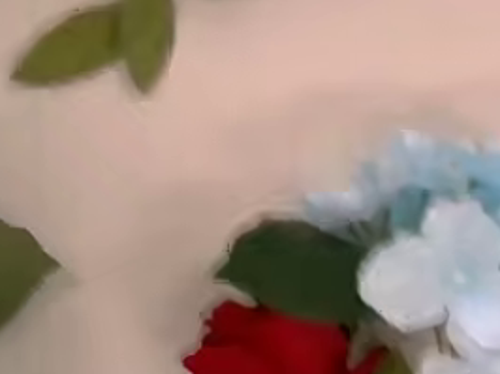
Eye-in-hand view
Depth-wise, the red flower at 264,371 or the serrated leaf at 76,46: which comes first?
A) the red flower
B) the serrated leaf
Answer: A)
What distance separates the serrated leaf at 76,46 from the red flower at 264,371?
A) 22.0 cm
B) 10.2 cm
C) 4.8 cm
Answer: A)
